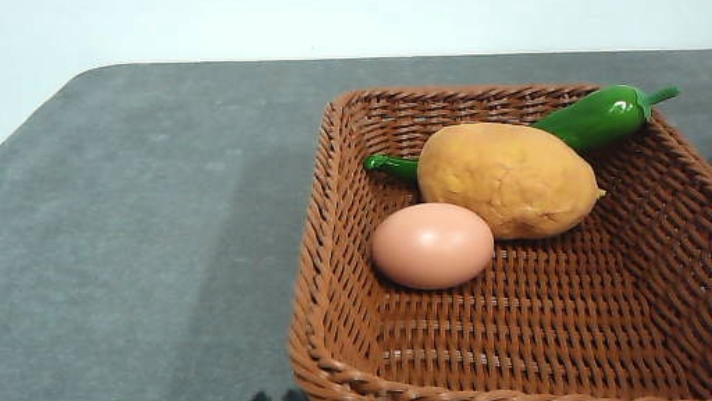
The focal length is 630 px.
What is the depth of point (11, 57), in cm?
72.0
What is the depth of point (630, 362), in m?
0.274
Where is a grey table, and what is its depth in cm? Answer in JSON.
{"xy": [74, 313], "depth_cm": 33.7}
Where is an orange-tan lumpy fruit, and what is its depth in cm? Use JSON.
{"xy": [508, 178], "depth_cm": 32.2}
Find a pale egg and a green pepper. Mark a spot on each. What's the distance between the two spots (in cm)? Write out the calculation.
Pale egg: at (431, 244), depth ≈ 30.0 cm
Green pepper: at (595, 117), depth ≈ 36.3 cm
Difference in the image plane ≈ 13.1 cm
Depth difference = 36.3 − 30.0 = 6.3 cm
Straight-line distance = √(difference in the image plane² + depth difference²) = √(13.1² + 6.3²) = 14.5 cm
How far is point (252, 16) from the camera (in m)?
0.682
